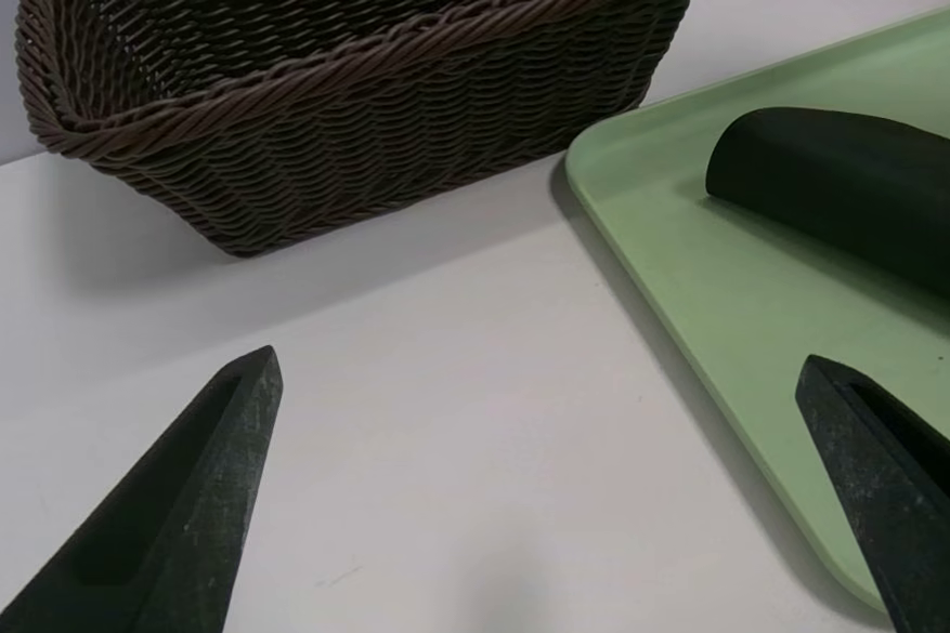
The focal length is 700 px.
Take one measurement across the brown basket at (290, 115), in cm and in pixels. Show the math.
Physical span ≈ 23.9 cm
Opposite edges: (31, 128), (584, 128)
Span in the image = 584 - 31 = 553 px
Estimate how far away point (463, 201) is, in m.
0.352
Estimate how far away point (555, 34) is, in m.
0.282
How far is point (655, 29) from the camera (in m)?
0.306
